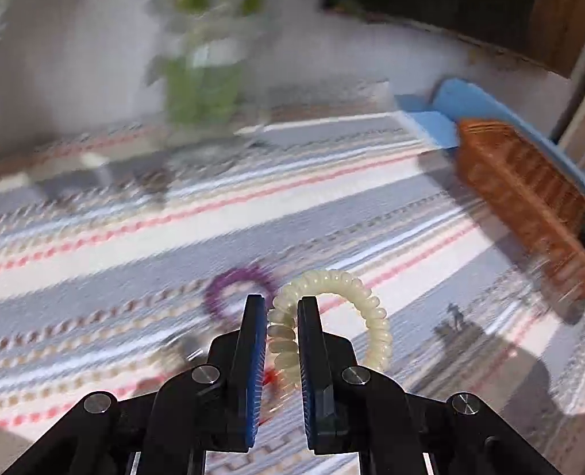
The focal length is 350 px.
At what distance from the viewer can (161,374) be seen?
20.3 centimetres

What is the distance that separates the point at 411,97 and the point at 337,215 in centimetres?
38.8

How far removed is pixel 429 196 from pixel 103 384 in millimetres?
369

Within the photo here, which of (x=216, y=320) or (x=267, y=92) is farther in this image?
(x=267, y=92)

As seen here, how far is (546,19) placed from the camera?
455mm

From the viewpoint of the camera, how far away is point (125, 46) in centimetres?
28.8

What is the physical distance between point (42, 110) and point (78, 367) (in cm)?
26.3

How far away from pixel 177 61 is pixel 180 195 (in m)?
0.12

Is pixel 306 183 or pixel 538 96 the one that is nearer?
pixel 306 183

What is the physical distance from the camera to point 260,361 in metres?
0.09

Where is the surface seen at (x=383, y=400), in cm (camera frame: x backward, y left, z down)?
(-6.9, -2.0, 3.5)

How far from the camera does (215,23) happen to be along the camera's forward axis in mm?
226

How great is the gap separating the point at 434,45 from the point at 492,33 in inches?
5.08

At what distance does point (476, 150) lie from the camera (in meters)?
0.36

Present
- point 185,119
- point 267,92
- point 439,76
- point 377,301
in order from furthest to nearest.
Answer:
1. point 439,76
2. point 267,92
3. point 185,119
4. point 377,301

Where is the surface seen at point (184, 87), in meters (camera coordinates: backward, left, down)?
(-0.273, 0.092, -0.127)

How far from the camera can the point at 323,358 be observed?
0.09 metres

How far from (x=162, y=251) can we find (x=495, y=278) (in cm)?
31.9

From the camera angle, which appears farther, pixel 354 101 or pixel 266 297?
pixel 354 101

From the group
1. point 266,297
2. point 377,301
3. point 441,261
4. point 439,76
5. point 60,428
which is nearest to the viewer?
point 60,428

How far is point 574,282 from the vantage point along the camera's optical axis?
0.30 meters

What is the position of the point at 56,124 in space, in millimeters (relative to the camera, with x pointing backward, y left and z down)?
(-304, 252, -116)

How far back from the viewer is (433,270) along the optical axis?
1.028ft
